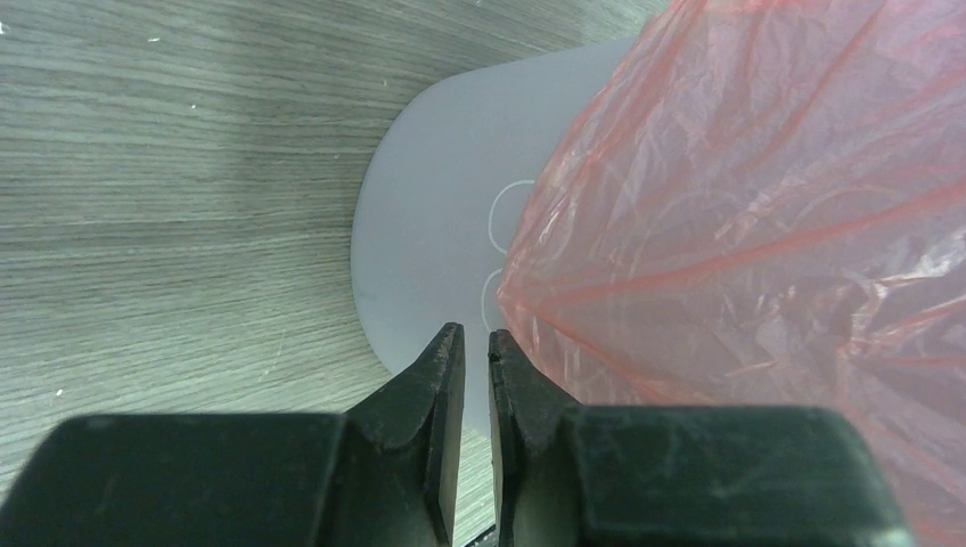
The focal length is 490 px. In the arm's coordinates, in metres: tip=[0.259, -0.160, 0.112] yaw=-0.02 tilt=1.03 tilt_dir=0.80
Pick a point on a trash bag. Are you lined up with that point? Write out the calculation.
Trash bag: at (736, 268)
Going straight down, the gripper lands at: (304, 287)
Gap right in the image ≈ 0.024 m
Gap up in the image ≈ 0.025 m
Image right, in the arm's axes = (cos(yaw), sin(yaw)) = (cos(-0.02), sin(-0.02)) = (1.000, -0.020)
Image up, in the arm's axes = (-sin(yaw), cos(yaw)) = (0.020, 1.000)
Move = gap right × image right + gap up × image up = 0.024 × (1.000, -0.020) + 0.025 × (0.020, 1.000) = (0.025, 0.025) m
Goal = tip + move = (0.259, -0.160) + (0.025, 0.025) = (0.284, -0.135) m
Length of the move = √(0.025² + 0.025²) = 0.035 m
Lined up (within 0.02 m)? 0.035 ≥ 0.02, so no
